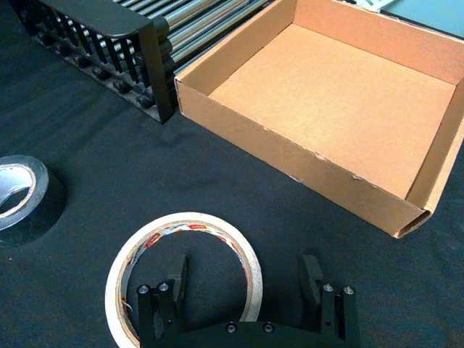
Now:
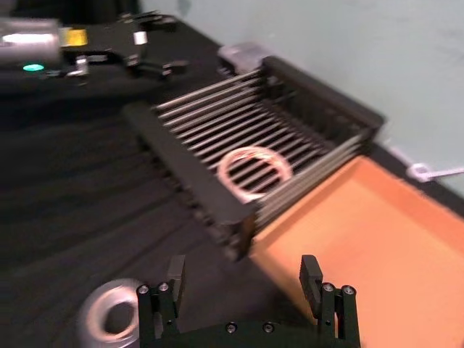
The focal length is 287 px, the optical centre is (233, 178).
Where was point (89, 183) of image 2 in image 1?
out of view
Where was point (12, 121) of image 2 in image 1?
out of view
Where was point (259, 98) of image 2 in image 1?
out of view
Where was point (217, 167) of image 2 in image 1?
hidden
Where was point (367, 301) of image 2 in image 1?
[321, 133]
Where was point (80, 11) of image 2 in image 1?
out of view
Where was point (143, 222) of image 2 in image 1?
[36, 105]
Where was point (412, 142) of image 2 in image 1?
out of view
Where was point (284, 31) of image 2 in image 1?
out of view
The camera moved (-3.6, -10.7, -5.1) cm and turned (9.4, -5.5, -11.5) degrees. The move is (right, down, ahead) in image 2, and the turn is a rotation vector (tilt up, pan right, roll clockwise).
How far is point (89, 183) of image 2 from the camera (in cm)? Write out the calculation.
Match in image 1: out of view, so can't triangulate
Depth by eye: about 37.6 cm
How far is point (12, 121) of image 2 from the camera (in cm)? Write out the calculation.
Match in image 1: out of view, so can't triangulate
Depth by eye: about 45.6 cm
